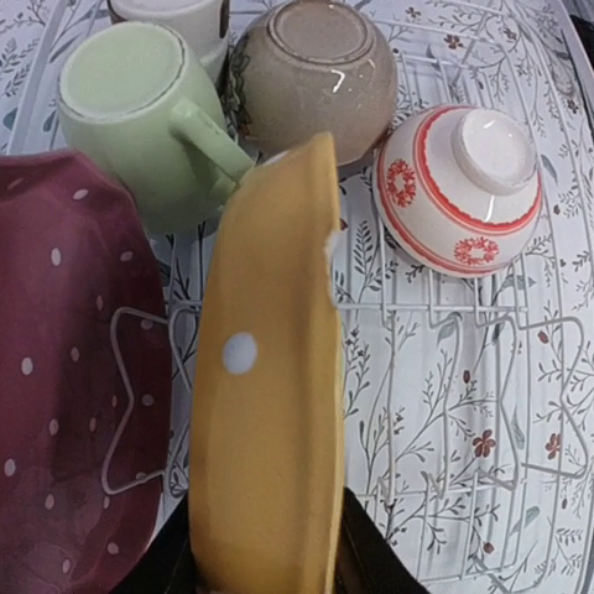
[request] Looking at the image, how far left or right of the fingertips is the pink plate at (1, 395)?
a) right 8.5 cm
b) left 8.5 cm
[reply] b
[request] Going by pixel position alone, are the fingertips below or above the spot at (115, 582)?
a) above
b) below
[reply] a
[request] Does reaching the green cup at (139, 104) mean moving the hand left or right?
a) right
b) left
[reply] b
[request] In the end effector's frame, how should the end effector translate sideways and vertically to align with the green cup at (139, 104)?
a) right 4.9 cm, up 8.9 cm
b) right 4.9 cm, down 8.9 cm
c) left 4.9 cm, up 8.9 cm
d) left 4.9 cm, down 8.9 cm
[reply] c
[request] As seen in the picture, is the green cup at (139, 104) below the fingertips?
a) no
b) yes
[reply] a
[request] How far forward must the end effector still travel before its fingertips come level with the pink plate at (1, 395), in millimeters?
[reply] 25 mm
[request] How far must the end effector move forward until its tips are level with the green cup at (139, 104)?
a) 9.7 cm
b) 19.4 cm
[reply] a
